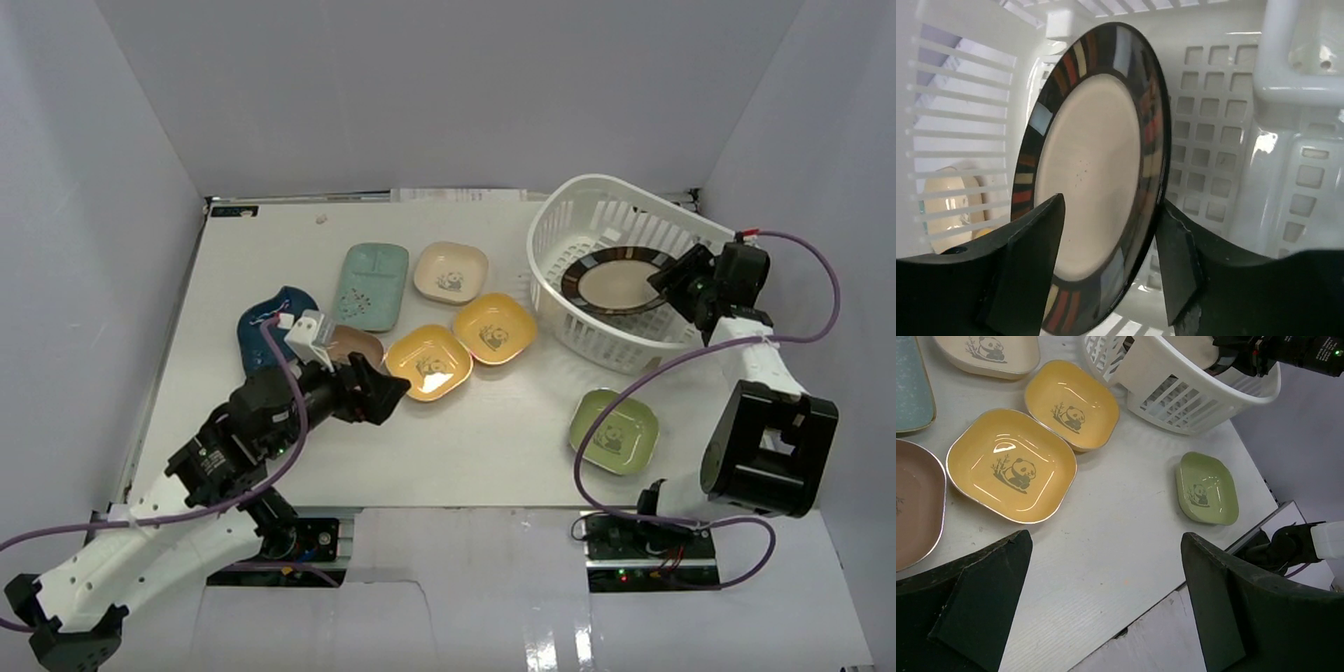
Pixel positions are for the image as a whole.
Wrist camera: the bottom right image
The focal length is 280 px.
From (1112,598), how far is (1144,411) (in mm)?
333

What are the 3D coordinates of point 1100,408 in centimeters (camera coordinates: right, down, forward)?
(-2.6, -17.4, 48.5)

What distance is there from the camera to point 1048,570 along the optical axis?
1.189 ft

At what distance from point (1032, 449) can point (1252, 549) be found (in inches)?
17.51

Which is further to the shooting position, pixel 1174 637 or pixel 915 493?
pixel 1174 637

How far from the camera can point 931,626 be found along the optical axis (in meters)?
0.072

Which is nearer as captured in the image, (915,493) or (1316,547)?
(915,493)

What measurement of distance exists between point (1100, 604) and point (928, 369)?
15.60 inches

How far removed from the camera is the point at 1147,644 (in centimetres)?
39.6

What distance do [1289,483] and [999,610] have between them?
793mm

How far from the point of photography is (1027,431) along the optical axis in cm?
39.1

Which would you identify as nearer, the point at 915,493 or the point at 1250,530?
the point at 915,493

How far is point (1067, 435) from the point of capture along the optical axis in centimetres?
44.1

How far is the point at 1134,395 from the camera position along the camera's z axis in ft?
1.586

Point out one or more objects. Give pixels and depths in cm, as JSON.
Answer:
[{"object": "green plate", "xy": [1207, 489], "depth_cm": 56.8}]

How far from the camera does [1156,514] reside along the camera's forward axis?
1.585 feet

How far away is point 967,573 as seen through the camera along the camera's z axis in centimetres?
8.8

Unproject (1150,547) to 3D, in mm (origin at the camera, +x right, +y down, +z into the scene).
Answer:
(59, 68, 454)
